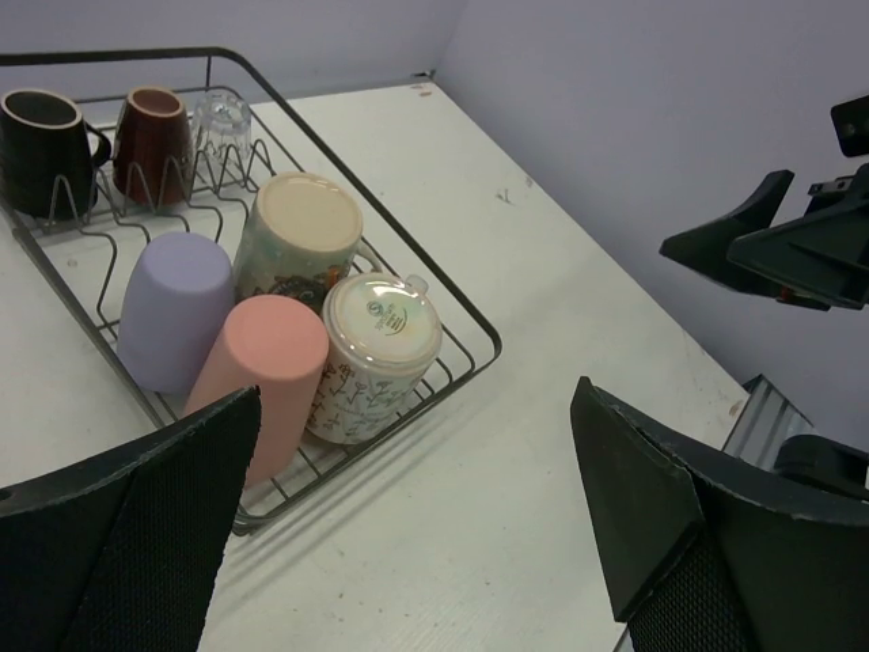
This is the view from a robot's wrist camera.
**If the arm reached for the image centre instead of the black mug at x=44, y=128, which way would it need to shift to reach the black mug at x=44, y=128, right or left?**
left

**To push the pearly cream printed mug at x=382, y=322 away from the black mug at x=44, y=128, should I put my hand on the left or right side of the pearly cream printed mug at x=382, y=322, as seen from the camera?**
left

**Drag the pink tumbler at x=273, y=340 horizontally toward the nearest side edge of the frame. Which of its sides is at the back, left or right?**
right

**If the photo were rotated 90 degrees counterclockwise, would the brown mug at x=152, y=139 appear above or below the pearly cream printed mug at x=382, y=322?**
below

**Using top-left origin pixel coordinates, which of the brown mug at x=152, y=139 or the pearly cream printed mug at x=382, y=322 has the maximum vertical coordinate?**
the pearly cream printed mug

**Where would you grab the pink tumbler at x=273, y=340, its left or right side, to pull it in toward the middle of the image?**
right

